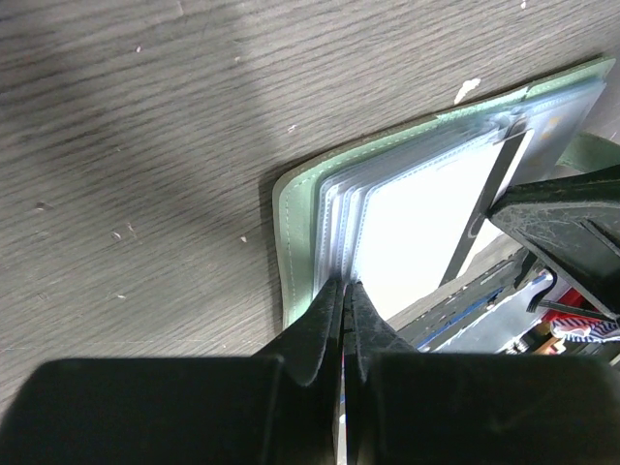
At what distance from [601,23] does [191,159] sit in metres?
0.15

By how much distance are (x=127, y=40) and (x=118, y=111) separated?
1.3 centimetres

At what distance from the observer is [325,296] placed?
0.12 metres

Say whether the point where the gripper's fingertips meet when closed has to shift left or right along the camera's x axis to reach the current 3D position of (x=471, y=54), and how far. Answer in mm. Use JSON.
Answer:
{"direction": "right", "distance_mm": 35}

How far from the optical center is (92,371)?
0.04 metres

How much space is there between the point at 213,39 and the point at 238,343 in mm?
119

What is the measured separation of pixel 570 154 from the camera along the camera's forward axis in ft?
0.64

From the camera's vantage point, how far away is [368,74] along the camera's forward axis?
102mm

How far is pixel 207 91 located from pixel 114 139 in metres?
0.02

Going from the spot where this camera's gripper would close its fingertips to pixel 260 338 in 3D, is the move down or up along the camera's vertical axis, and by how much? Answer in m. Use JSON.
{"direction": "down", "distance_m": 0.024}

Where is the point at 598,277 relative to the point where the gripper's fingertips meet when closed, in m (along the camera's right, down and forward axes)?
(0.122, 0.002, 0.032)

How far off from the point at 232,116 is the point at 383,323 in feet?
0.19

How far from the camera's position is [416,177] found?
128 mm

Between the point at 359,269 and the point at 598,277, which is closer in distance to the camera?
the point at 359,269

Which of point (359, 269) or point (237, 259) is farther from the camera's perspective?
point (359, 269)

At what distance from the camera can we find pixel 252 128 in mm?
95

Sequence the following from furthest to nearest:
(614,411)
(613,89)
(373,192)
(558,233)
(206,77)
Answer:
(613,89)
(558,233)
(373,192)
(206,77)
(614,411)

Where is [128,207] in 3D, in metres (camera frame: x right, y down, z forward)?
(-0.039, -0.005, 0.093)

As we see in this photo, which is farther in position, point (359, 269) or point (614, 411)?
point (359, 269)

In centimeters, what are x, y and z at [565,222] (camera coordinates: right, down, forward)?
(10.6, -0.4, 16.4)

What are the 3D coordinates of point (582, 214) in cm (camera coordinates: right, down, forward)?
(11.0, -0.7, 15.9)

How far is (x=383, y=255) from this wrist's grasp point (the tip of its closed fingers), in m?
0.02

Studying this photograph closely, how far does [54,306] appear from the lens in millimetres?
102

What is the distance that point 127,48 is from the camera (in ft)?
0.23

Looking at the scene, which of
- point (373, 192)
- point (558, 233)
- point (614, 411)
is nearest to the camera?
point (614, 411)

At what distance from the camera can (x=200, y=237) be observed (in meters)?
0.11

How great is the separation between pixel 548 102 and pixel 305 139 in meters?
0.10
